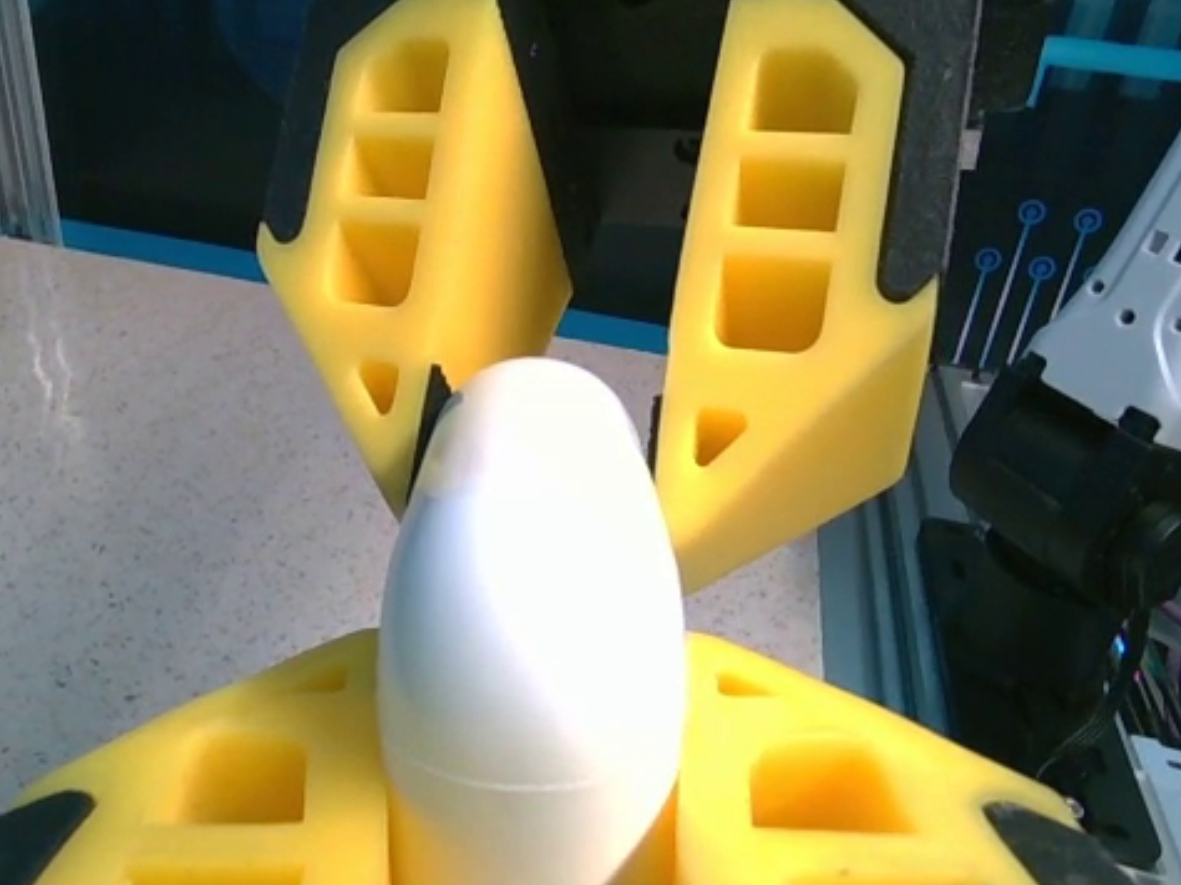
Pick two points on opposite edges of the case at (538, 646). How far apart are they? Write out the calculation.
Physical size ≈ 2.0 cm
Opposite edges: (379, 646), (683, 646)
Size in pixels = 683 − 379 = 304 px
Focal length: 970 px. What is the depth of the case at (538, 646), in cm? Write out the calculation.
Distance = focal length × physical size / size in pixels = 970 × 2.0 / 304 = 6.4 cm
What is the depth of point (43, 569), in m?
0.467
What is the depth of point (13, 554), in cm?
47.6
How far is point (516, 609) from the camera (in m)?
0.060
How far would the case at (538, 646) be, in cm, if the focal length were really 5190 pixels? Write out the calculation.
Distance = focal length × physical size / size in pixels = 5190 × 2.0 / 304 = 34.1 cm
